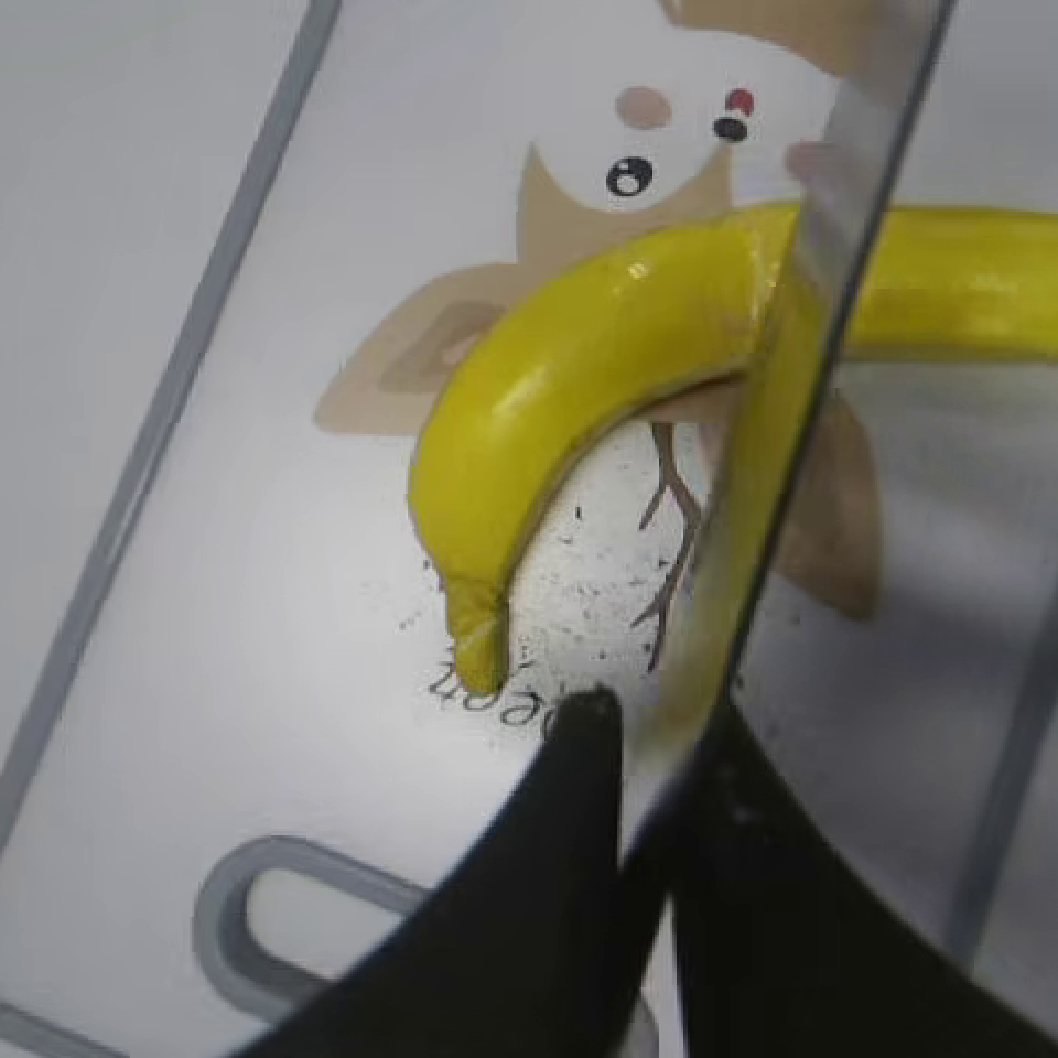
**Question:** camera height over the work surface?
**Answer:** 25.8 cm

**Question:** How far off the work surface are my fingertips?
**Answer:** 13.7 cm

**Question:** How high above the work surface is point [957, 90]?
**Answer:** 0.0 cm

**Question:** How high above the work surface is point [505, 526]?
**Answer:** 2.7 cm

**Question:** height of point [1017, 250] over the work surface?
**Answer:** 3.4 cm

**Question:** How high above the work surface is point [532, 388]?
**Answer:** 3.6 cm

